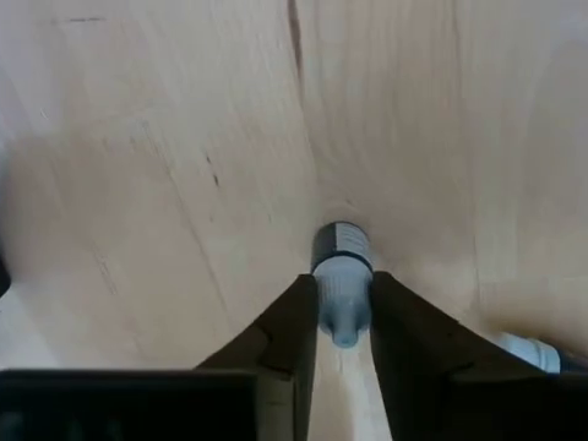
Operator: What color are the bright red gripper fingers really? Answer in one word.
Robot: Black
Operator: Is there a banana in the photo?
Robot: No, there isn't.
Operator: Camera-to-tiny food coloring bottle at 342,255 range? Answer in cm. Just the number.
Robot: 10.7
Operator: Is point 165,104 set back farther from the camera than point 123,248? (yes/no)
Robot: no
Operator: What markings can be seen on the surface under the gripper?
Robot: The pale surface has wood grain with a few dark streaks.
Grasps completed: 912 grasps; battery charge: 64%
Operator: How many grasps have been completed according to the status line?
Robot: The status line says 912 grasps have been completed.
